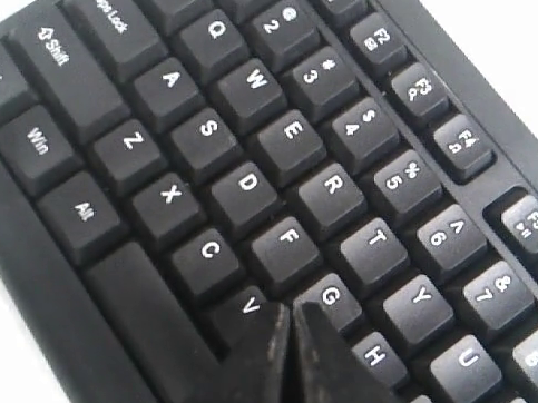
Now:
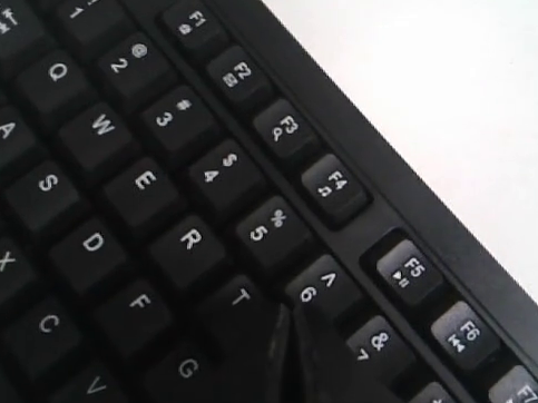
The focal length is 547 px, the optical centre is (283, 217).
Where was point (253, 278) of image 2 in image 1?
[388, 222]
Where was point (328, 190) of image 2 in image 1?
[458, 147]
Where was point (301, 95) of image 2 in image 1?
[433, 61]
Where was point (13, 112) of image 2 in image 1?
[177, 64]
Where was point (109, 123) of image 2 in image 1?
[262, 77]
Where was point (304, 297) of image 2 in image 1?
[435, 241]
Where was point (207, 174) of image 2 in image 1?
[348, 127]
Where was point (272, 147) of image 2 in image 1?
[408, 106]
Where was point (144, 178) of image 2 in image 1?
[292, 128]
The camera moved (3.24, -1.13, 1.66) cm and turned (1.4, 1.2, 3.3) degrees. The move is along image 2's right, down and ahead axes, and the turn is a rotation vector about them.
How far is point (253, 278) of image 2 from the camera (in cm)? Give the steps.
Match in image 1: (388, 222)
Lens distortion: small
Without the rotation = (388, 222) rotated by (-1.4, -1.2, -3.3) degrees = (377, 230)
Disparity in x = 377 - 253 = 124 px
Pixels from centre = 377 - 283 = 94 px
Depth = (focal length × move right - pixels from centre × move ahead) / disparity = (547 × 3.24 - 94 × 1.66) / 124 = (1772.28 - 156.04) / 124 = 1616.24 / 124 = 13.0 cm
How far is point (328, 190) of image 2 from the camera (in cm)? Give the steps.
Match in image 1: (458, 147)
Lens distortion: small
Without the rotation = (458, 147) rotated by (-1.4, -1.2, -3.3) degrees = (441, 151)
Disparity in x = 441 - 328 = 113 px
Pixels from centre = 441 - 283 = 158 px
Depth = (focal length × move right - pixels from centre × move ahead) / disparity = (547 × 3.24 - 158 × 1.66) / 113 = (1772.28 - 262.28) / 113 = 1510 / 113 = 13.4 cm
